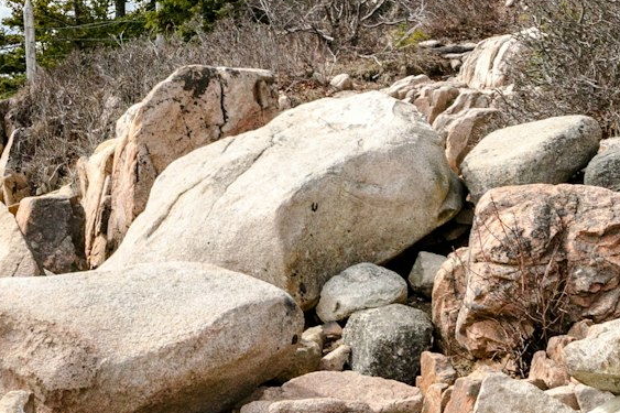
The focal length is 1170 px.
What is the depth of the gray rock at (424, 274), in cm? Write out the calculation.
Endpoints: (433, 252), (416, 293)
Real size ≈ 31.7 cm
Size in the image = √((433 - 416)² + (293 - 252)²) = 44 px
Distance from the camera = focal length · real size / size in the image = 1170 · 31.7 / 44 = 842.9 cm
